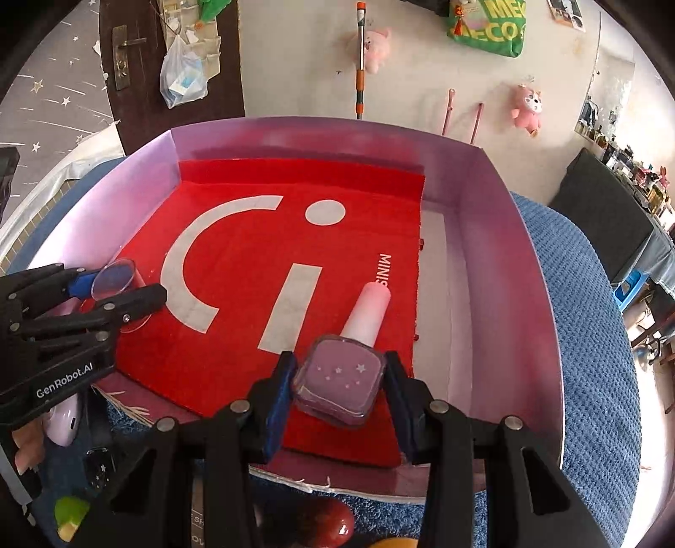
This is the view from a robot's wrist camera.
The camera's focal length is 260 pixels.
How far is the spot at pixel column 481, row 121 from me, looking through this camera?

87.0cm

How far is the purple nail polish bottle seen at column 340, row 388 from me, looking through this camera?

9.9cm

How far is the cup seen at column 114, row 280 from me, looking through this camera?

12.1cm

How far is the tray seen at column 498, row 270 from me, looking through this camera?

12.9cm

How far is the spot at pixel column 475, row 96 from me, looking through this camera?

78.7cm

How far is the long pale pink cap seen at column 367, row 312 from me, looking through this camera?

13.2cm

